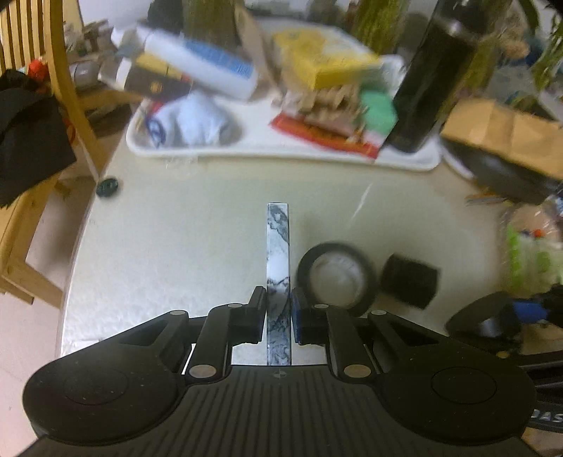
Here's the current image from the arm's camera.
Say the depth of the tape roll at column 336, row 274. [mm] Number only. 226
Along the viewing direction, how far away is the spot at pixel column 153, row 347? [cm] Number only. 6.8
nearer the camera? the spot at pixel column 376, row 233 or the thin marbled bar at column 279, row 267 thin marbled bar at column 279, row 267
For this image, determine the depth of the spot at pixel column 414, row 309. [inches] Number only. 8.9
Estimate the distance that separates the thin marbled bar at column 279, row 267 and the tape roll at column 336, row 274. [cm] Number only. 8.6
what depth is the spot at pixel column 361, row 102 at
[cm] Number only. 24.7
